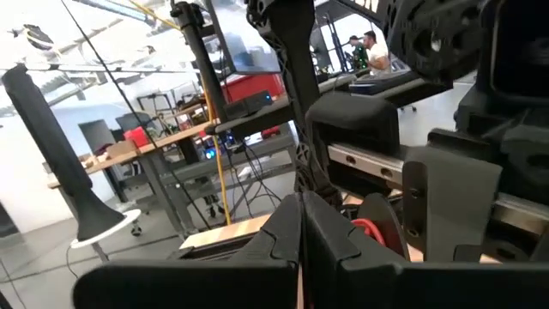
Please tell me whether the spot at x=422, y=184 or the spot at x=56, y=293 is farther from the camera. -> The spot at x=56, y=293 is farther.
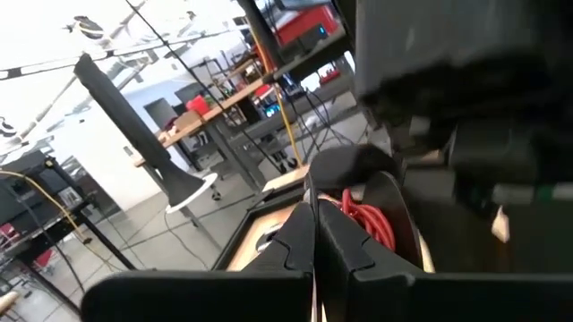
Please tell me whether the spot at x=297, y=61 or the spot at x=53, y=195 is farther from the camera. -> The spot at x=53, y=195 is farther.
